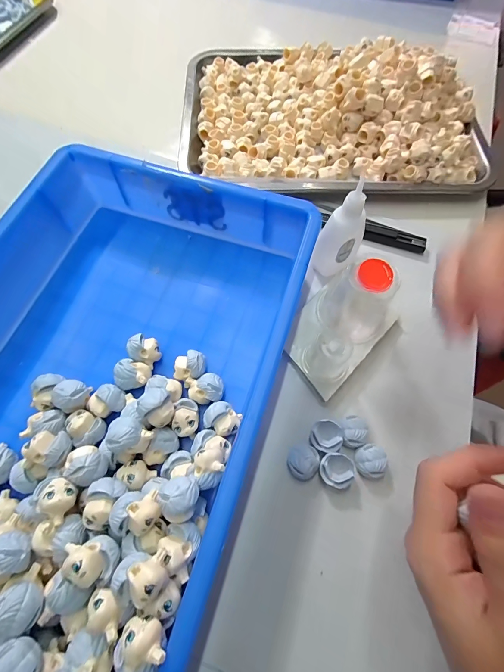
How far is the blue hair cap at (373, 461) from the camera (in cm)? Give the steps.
Edge pixels: (370, 443), (370, 479)
Physical span ≈ 2.7 cm
Span in the image = 479 - 443 = 36 px
Focal length ≈ 320 px
Distance from the camera = focal length * physical span / span in the image = 320 * 2.7 / 36 = 24.0 cm
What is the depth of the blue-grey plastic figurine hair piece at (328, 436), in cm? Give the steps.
Edge pixels: (309, 436), (343, 436)
Physical span ≈ 2.7 cm
Span in the image = 343 - 309 = 34 px
Distance from the camera = focal length * physical span / span in the image = 320 * 2.7 / 34 = 25.4 cm
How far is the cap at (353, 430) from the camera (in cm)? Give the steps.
Edge pixels: (355, 415), (355, 449)
Physical span ≈ 2.7 cm
Span in the image = 449 - 415 = 34 px
Distance from the camera = focal length * physical span / span in the image = 320 * 2.7 / 34 = 25.4 cm
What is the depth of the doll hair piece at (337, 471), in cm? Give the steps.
Edge pixels: (337, 452), (337, 489)
Physical span ≈ 2.8 cm
Span in the image = 489 - 452 = 37 px
Distance from the camera = focal length * physical span / span in the image = 320 * 2.8 / 37 = 24.2 cm
